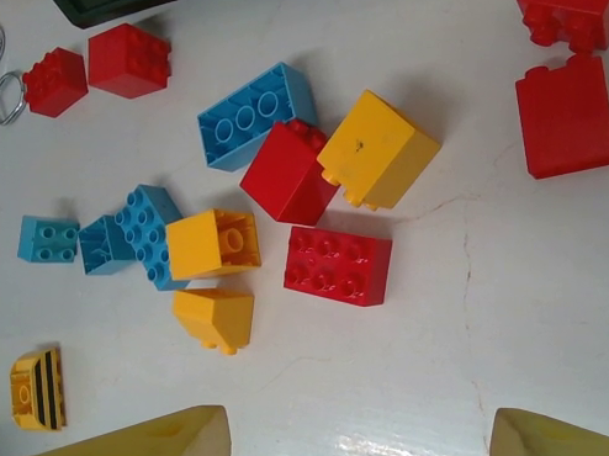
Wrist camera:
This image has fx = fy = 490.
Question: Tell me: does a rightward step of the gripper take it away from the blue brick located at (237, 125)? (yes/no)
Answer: Yes

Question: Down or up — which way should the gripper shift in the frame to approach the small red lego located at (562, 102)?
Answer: up

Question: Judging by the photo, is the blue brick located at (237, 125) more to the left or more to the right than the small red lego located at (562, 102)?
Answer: left

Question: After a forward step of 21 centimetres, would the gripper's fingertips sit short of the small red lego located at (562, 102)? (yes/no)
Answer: No

